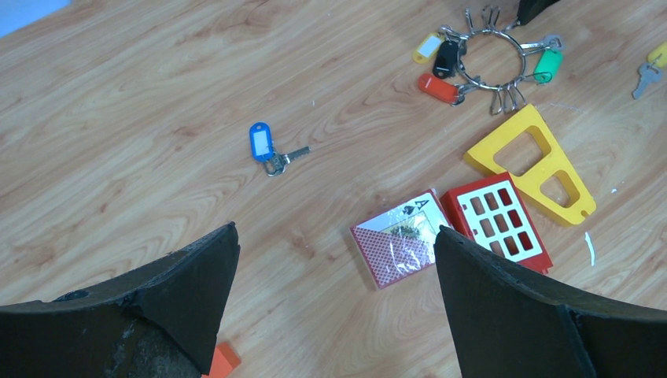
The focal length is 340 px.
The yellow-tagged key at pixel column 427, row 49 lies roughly 33.1 cm from the fingertips.
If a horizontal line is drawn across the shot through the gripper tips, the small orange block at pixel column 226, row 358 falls below it.
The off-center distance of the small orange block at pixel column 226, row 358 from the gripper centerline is 9.8 cm to the left.
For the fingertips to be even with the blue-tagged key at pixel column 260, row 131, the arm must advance 20.2 cm.
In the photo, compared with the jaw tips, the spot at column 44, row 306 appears lower.
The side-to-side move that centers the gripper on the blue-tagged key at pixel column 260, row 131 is 8.5 cm to the left.
